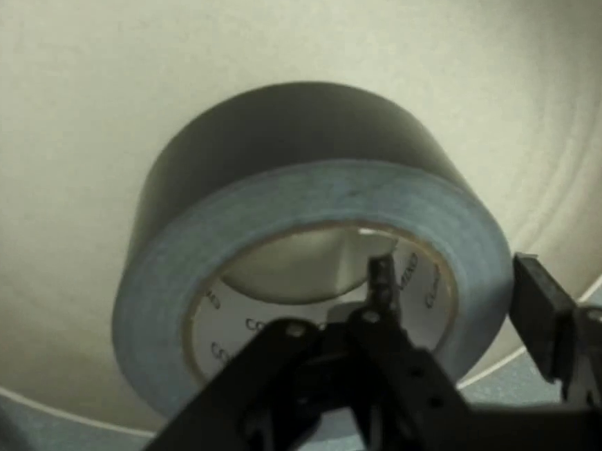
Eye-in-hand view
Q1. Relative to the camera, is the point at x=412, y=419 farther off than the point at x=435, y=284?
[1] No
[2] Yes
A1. 1

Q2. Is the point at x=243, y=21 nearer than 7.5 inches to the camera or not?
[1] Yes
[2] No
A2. 1

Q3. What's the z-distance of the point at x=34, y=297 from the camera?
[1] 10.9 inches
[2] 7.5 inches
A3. 2

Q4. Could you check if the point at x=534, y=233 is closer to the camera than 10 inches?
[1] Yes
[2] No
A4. 1

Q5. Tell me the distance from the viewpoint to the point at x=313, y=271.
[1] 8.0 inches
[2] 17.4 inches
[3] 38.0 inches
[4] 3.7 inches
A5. 1

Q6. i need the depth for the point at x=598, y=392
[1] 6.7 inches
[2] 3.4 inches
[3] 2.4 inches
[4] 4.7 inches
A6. 2

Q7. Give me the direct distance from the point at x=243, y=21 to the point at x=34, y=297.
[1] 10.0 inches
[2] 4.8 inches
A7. 2

